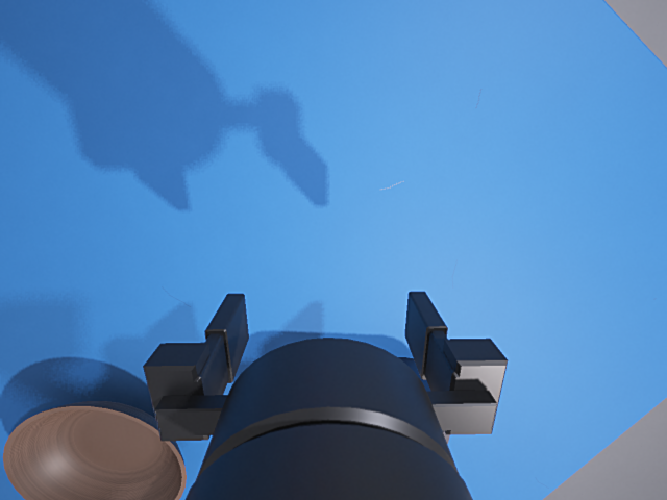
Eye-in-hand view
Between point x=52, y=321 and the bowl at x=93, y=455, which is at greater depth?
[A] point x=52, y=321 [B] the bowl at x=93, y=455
B
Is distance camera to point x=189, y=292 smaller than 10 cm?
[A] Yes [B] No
B
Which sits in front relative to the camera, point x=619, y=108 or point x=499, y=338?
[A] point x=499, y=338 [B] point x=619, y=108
B
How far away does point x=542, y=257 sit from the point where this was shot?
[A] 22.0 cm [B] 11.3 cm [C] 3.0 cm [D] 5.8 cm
A
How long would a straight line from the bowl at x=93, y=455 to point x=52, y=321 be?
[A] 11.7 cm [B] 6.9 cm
A
